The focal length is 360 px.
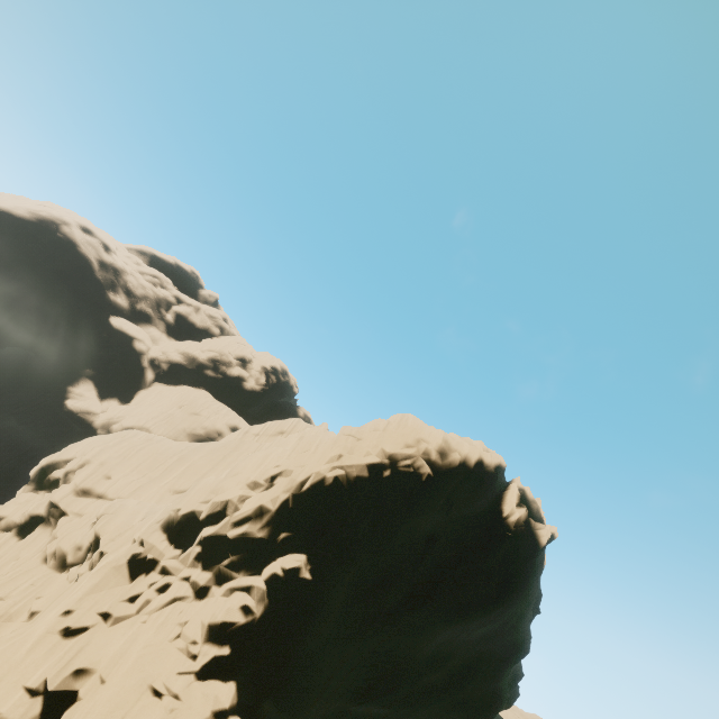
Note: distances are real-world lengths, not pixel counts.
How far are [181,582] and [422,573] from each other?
12.4 metres

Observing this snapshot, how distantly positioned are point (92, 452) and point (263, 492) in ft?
71.8

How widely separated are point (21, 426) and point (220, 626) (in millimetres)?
76108

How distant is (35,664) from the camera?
565 inches

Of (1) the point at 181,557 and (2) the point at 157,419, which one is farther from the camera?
(2) the point at 157,419

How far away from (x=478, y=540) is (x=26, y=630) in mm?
22020

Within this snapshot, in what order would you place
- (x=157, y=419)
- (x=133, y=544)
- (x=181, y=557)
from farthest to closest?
(x=157, y=419)
(x=133, y=544)
(x=181, y=557)

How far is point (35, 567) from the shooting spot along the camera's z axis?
74.6ft

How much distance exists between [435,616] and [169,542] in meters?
15.0

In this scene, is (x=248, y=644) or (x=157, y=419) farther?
(x=157, y=419)

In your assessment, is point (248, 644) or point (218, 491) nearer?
point (248, 644)

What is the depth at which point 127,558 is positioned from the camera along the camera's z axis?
768 inches

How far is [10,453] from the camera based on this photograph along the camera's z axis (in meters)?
63.0

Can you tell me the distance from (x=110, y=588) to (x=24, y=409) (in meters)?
73.1

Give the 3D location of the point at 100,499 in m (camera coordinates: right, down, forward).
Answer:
(-20.12, 10.87, 27.94)

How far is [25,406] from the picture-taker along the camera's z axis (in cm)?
7000

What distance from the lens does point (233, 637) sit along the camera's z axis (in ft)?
50.3

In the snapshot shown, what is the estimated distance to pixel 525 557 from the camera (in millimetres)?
20609

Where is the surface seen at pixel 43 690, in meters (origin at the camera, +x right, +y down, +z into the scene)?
(-11.97, 12.52, 13.61)

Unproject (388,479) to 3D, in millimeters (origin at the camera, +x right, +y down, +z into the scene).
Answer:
(1594, 6656, 20000)

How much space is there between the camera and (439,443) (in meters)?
21.8

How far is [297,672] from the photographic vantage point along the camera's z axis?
1630 centimetres

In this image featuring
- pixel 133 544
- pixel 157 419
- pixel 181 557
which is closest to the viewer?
pixel 181 557
